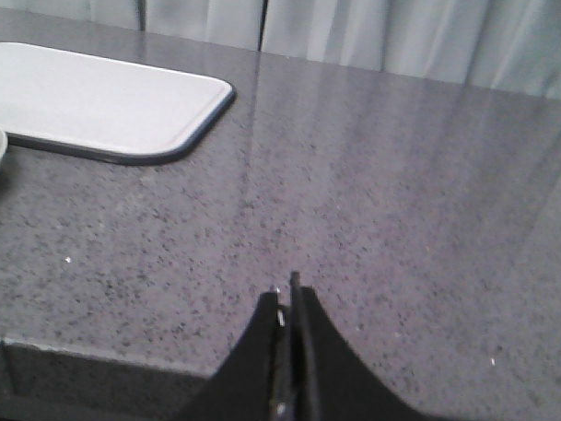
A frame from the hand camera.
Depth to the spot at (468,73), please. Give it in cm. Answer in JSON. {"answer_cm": 72.1}
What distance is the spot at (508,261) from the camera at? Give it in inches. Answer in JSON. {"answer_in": 12.1}
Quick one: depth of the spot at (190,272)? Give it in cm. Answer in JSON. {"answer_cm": 25.3}
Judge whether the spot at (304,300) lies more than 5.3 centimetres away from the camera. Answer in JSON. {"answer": true}
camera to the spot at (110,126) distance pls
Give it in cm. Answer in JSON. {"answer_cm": 38.8}
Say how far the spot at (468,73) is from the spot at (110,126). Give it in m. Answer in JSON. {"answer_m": 0.573}
